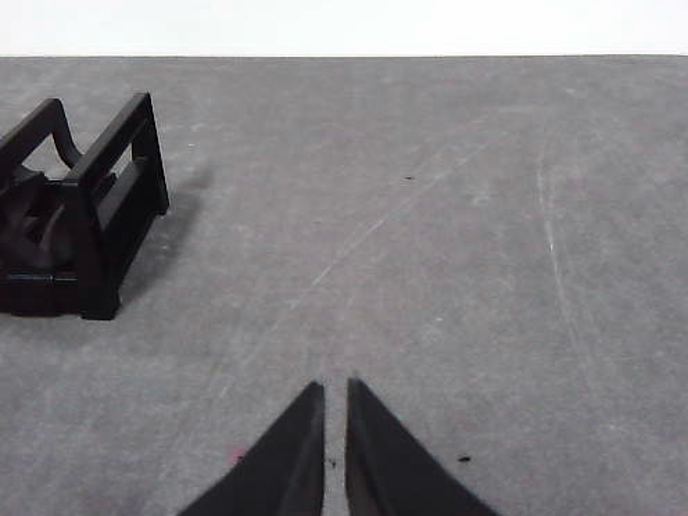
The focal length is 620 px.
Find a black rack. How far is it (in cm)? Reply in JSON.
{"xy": [9, 239], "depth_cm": 31.2}
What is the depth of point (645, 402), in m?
0.28
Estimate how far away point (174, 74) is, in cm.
63.9
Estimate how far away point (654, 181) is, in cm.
45.3
